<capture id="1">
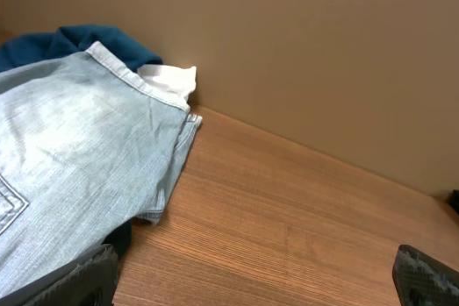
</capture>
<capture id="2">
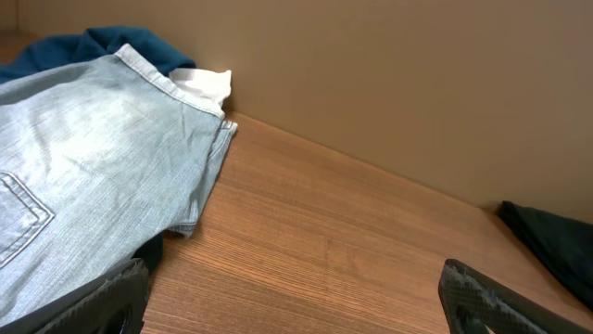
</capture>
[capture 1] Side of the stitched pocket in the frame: left.
